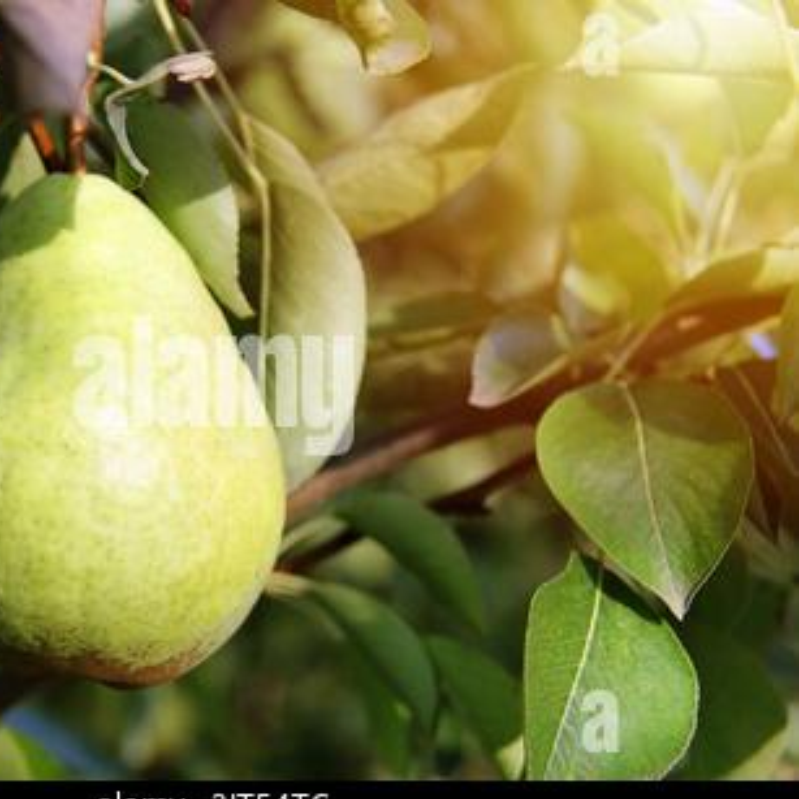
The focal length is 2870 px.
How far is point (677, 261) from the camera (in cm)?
70.2
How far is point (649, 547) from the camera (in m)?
0.581
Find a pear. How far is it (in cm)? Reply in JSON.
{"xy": [84, 461], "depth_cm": 53.5}
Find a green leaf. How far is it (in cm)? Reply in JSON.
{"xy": [311, 313], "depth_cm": 59.9}
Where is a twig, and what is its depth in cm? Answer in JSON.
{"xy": [521, 407], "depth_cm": 67.5}
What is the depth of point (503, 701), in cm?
70.5
